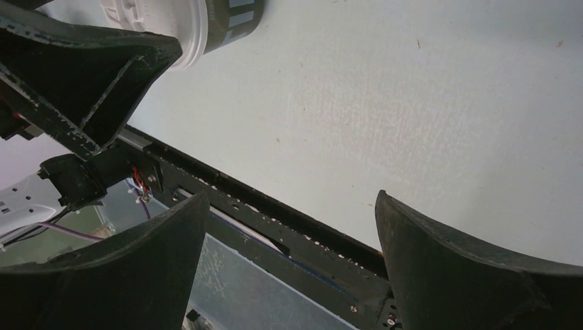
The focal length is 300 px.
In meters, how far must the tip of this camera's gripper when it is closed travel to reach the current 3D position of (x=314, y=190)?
0.183

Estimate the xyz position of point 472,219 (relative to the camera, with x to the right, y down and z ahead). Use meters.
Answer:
(0.147, 0.045, 0.242)

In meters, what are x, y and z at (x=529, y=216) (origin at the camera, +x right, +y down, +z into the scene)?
(0.174, 0.038, 0.216)

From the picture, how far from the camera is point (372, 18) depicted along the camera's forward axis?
0.214 m

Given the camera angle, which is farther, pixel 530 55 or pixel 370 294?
pixel 370 294

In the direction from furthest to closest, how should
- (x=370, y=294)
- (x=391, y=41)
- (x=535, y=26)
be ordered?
1. (x=370, y=294)
2. (x=391, y=41)
3. (x=535, y=26)

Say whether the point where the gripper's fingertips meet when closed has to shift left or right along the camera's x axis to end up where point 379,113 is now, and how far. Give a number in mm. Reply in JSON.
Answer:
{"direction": "right", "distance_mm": 72}

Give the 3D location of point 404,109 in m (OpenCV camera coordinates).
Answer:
(0.087, -0.044, 0.232)

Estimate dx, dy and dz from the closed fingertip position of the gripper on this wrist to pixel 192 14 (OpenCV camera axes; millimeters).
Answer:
(-62, -112, 36)

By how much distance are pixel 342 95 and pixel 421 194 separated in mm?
111

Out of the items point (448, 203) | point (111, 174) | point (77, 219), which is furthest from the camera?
point (77, 219)

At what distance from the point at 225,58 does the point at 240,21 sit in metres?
0.084

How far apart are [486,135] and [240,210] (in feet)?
1.059

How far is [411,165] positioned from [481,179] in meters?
0.052

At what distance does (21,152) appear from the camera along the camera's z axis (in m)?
0.676

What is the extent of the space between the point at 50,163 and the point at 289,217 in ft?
1.277

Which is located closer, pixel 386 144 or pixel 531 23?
pixel 531 23

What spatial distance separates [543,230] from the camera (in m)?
0.215

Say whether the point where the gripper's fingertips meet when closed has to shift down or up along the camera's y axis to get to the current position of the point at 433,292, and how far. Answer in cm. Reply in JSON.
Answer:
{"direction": "down", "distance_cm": 2.1}

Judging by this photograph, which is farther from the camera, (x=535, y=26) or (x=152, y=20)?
(x=152, y=20)

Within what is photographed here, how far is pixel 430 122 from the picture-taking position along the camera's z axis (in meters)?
0.226

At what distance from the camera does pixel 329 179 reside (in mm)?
310

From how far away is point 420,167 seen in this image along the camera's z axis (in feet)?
0.811

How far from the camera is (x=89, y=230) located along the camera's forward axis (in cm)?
87.6

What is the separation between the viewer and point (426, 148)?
9.30 inches

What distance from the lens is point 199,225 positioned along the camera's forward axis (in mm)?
134

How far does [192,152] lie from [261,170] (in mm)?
132
